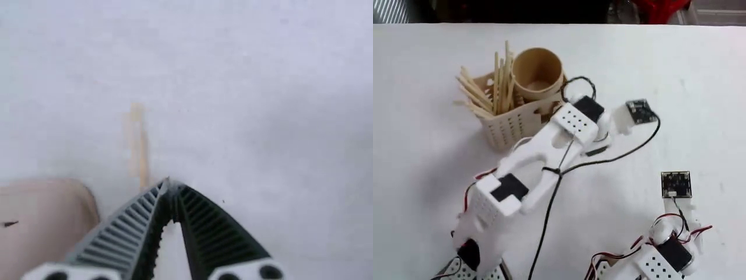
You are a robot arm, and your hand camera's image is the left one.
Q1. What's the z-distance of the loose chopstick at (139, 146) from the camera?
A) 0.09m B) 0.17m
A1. B

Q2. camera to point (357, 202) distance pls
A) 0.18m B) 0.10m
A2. A

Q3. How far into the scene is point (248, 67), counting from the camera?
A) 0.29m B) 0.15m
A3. B

